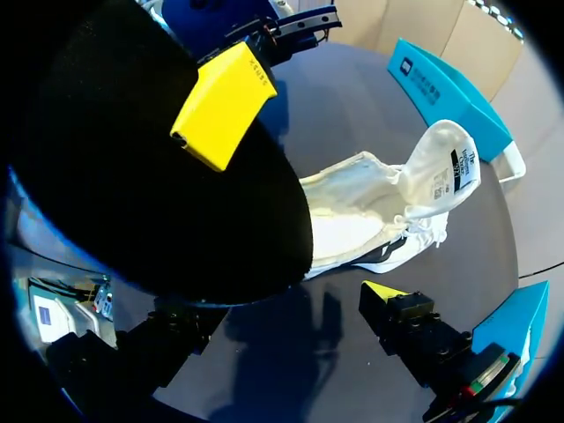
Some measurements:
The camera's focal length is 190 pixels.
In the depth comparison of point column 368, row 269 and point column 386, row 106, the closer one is point column 368, row 269.
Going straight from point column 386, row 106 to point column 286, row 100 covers 22.7 cm.
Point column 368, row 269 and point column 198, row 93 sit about 22.6 cm from each other.
